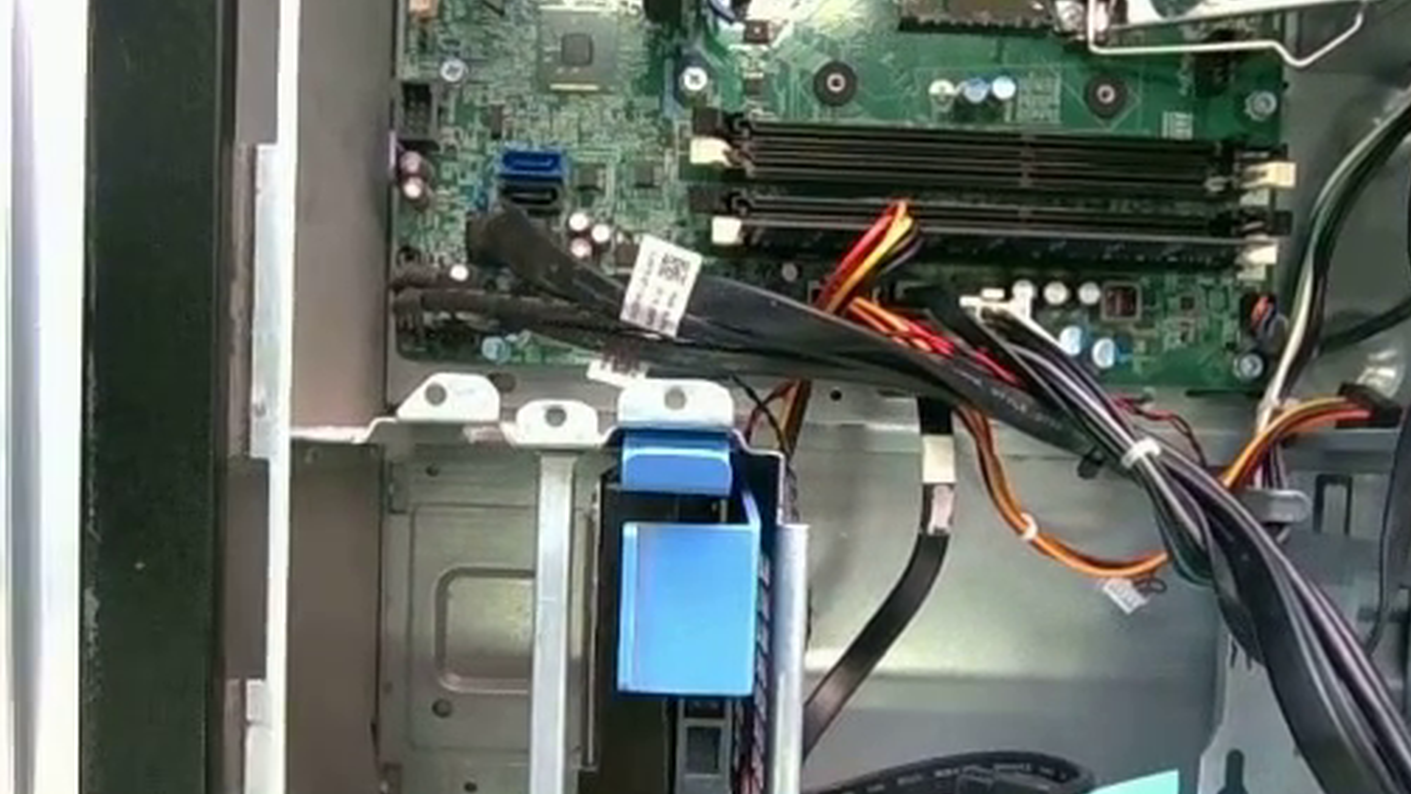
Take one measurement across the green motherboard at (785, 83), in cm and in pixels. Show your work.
Physical size ≈ 24.1 cm
Edge pixels: (403, 74), (1283, 97)
Size in pixels = √((1283 − 403)² + (97 − 74)²) = 880 px
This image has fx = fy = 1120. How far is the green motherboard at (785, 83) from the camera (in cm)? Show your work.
Depth = focal length × physical size / size in pixels = 1120 × 24.1 / 880 = 30.7 cm
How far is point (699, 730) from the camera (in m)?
0.176
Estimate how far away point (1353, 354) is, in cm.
31.6
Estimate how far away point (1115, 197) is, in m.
0.302
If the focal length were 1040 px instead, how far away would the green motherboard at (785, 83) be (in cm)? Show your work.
Depth = focal length × physical size / size in pixels = 1040 × 24.1 / 880 = 28.5 cm
